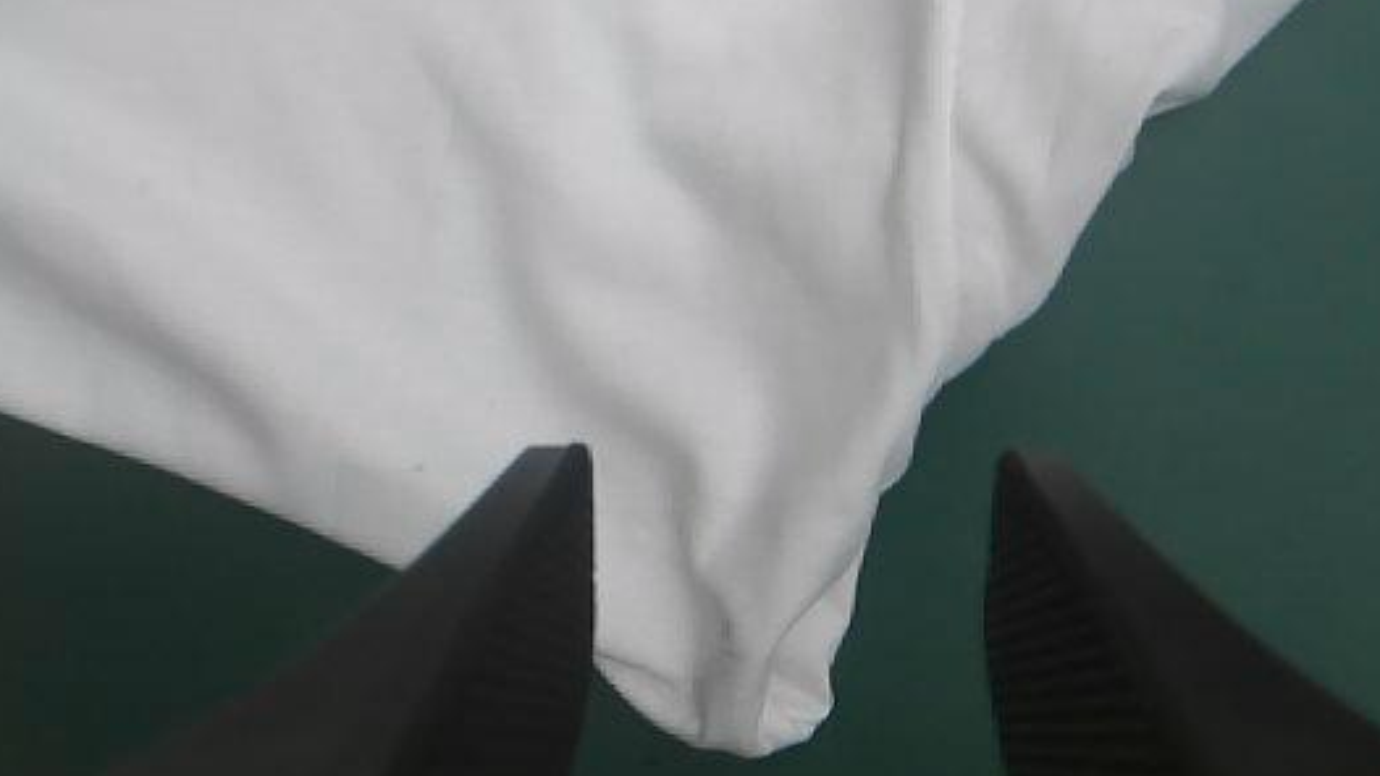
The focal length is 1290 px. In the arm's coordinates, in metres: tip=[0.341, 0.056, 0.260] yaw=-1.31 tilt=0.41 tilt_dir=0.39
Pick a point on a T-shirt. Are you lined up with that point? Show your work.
T-shirt: at (491, 45)
Where the gripper would land: (817, 377)
Error right in the image ≈ -0.077 m
Error up in the image ≈ 0.074 m
Image right, in the arm's axes = (cos(yaw), sin(yaw)) = (cos(-1.31), sin(-1.31)) = (0.258, -0.966)
Image up, in the arm's axes = (-sin(yaw), cos(yaw)) = (0.966, 0.258)
Move = error right × image right + error up × image up = -0.077 × (0.258, -0.966) + 0.074 × (0.966, 0.258) = (0.052, 0.093) m
New position = tip + move = (0.341, 0.056) + (0.052, 0.093) = (0.393, 0.149) m
Distance to move = √(0.052² + 0.093²) = 0.107 m
Lined up (within 0.02 m)? 0.107 ≥ 0.02, so no
